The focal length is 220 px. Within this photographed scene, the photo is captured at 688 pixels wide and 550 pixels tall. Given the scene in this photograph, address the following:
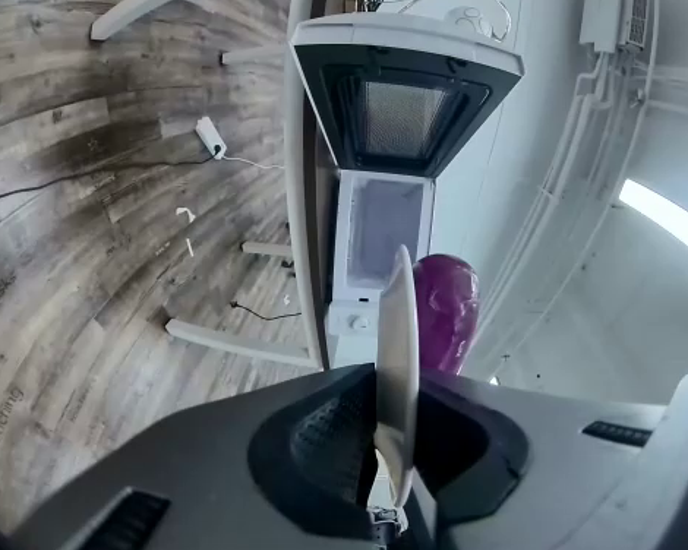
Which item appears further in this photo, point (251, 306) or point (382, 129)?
point (251, 306)

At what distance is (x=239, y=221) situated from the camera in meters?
1.368

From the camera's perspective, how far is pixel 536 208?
6.060ft

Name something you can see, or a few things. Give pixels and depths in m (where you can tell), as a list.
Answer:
- plate (395,337)
- eggplant (445,306): 0.120 m

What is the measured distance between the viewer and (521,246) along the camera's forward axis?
2190 mm

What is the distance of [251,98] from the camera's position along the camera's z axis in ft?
3.716

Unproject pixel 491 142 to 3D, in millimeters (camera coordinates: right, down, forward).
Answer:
(1548, -1433, 1780)

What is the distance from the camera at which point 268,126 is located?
4.700 feet

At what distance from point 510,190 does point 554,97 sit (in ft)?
4.062

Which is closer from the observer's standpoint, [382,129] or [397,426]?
[397,426]

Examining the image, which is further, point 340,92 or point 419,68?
point 340,92

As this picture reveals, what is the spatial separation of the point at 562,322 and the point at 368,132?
373.5 cm

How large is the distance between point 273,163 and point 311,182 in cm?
153.6

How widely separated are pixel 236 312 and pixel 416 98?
61.00 inches

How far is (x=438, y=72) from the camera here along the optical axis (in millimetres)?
154

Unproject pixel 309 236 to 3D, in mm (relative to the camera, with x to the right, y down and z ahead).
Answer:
(-72, -79, 455)

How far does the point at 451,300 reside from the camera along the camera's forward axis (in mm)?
119

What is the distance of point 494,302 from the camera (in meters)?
2.784
